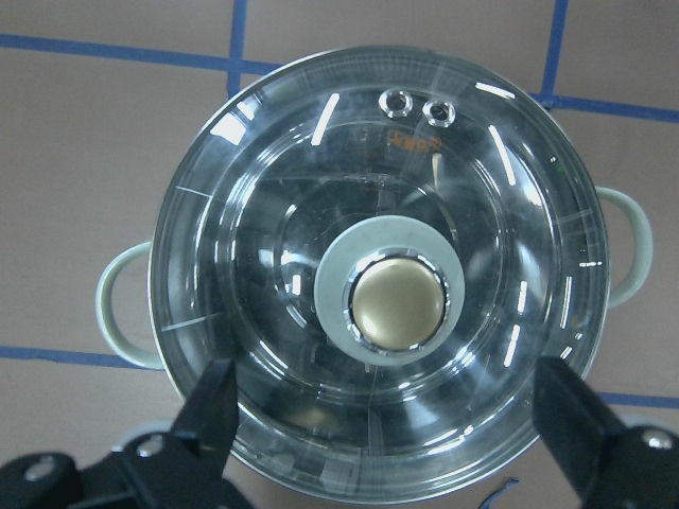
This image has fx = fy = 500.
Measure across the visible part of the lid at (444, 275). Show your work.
True size ~ 23.7 cm
Edges: (150, 275), (607, 275)
Size in the image = 607 - 150 = 457 px
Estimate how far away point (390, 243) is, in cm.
21.6
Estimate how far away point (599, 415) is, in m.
0.111
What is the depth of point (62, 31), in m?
0.364
